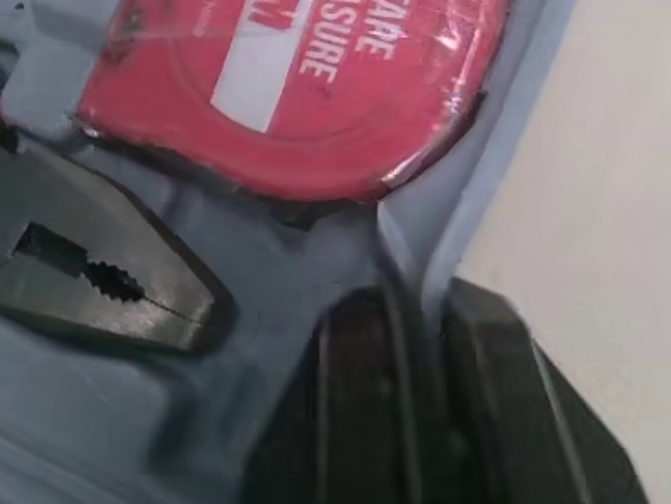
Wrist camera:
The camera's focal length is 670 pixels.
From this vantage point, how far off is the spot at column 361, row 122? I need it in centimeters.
9.1
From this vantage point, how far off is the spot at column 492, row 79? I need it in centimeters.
9.1
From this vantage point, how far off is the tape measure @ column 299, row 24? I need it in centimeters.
9.2
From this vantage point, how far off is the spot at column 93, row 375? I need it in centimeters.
9.7
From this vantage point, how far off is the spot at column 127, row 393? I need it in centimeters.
9.6
